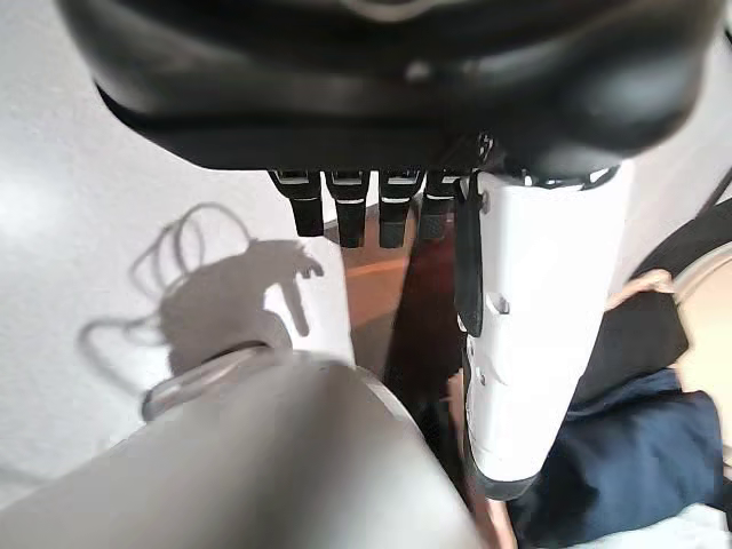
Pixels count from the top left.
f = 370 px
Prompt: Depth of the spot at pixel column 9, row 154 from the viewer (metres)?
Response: roughly 0.463 metres

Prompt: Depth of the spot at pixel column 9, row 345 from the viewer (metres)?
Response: roughly 0.457 metres

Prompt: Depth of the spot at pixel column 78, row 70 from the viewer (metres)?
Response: roughly 0.490 metres

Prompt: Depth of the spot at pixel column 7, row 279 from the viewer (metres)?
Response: roughly 0.459 metres

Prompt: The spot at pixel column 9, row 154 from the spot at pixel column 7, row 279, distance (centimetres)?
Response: roughly 15.9 centimetres

